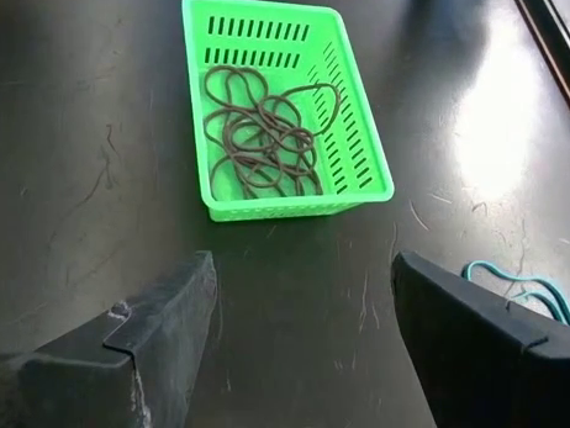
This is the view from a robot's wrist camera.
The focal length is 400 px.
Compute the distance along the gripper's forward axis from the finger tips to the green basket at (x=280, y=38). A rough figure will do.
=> Approx. 0.23 meters.
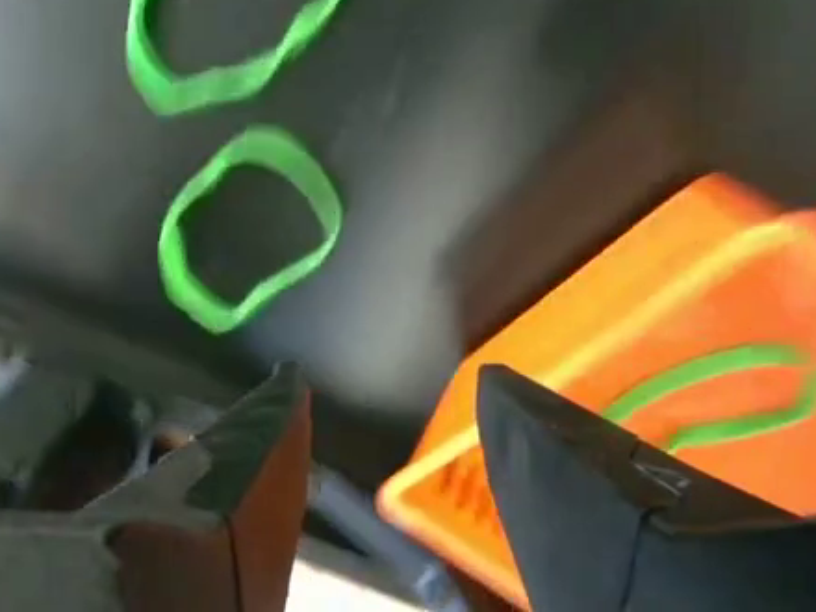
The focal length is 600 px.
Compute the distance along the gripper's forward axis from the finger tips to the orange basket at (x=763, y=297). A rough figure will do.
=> Approx. 0.06 meters.
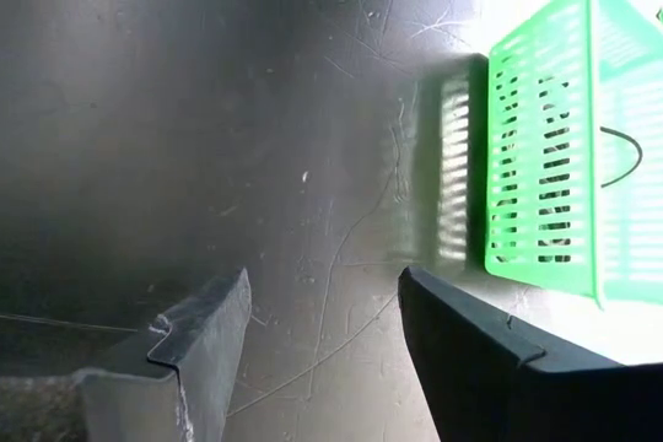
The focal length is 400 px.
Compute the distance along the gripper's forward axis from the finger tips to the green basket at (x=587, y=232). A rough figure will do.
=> Approx. 0.05 meters.
